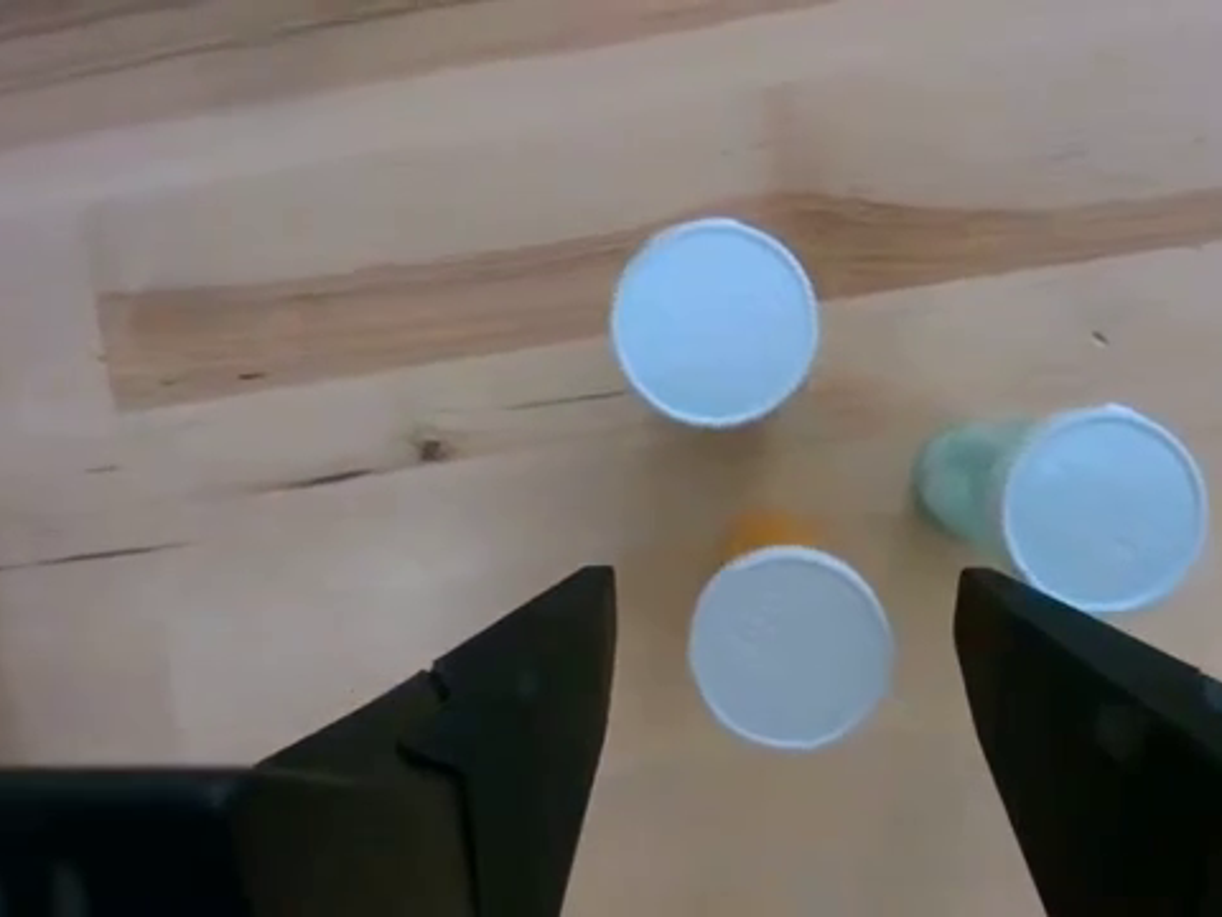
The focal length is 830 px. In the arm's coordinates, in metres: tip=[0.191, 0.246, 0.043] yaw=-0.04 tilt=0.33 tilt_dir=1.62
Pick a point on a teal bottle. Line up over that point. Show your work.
Teal bottle: at (1098, 508)
Where the gripper would land: (802, 608)
Gap right in the image ~ 0.035 m
Gap up in the image ~ 0.014 m
Image right, in the arm's axes = (cos(yaw), sin(yaw)) = (cos(-0.04), sin(-0.04)) = (0.999, -0.040)
Image up, in the arm's axes = (-sin(yaw), cos(yaw)) = (0.040, 0.999)
Move = gap right * image right + gap up * image up = 0.035 * (0.999, -0.040) + 0.014 * (0.040, 0.999) = (0.036, 0.013) m
Target = tip + move = (0.191, 0.246) + (0.036, 0.013) = (0.227, 0.259) m
Length of the move = sqrt(0.036**2 + 0.013**2) = 0.038 m
Lined up before moving (within 0.02 m)? 0.038 >= 0.02, so no
